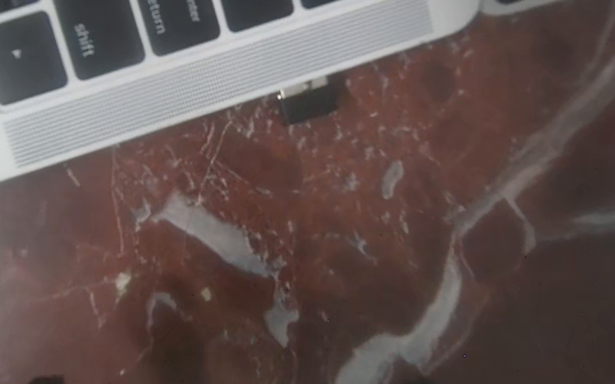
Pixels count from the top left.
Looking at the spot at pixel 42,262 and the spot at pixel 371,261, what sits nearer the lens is the spot at pixel 42,262.
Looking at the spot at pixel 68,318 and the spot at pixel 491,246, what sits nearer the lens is the spot at pixel 68,318.
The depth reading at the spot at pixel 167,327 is 12.6 centimeters.
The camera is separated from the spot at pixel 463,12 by 12.1 centimeters.
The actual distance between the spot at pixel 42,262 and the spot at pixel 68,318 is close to 1.5 centimeters.
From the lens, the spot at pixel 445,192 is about 14.0 centimeters away.
